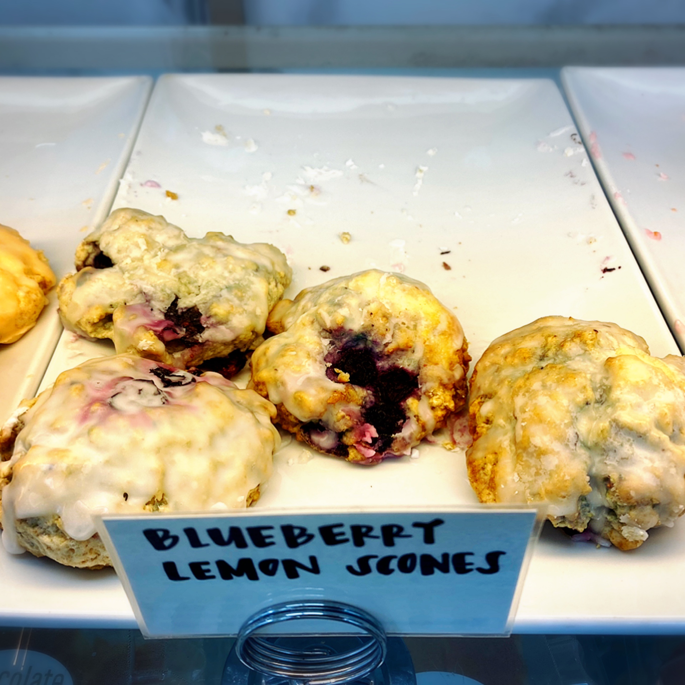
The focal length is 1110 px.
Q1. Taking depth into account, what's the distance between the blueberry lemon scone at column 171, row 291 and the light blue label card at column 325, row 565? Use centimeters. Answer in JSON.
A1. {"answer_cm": 17}

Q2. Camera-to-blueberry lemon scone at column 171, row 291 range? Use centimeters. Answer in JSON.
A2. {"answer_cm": 46}

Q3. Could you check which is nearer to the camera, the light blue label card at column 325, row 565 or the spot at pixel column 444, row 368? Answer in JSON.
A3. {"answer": "light blue label card at column 325, row 565"}

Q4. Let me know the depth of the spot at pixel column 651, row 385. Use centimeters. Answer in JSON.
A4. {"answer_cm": 39}

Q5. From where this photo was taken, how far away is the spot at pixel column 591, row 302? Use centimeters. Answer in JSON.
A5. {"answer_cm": 49}

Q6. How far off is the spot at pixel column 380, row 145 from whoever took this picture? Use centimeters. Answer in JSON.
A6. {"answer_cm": 58}

